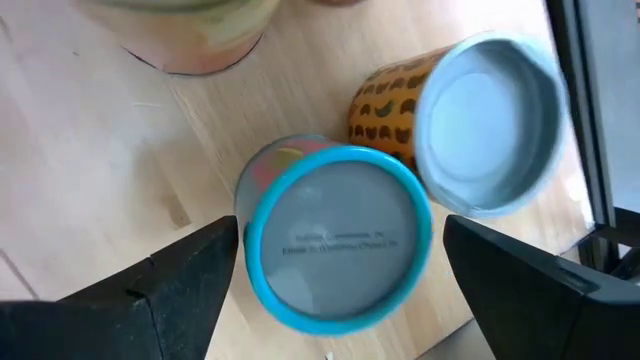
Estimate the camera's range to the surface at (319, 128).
15.9 centimeters

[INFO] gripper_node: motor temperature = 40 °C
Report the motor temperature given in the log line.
40 °C

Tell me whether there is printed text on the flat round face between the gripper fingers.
Yes, there is small printed text on that round face.

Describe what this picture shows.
Two dark gripper fingers are on either side of a round container with a blue rim, next to an orange patterned cup-like container on a light wooden surface, with another container partly visible at the top left.

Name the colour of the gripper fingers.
The gripper fingers are black.

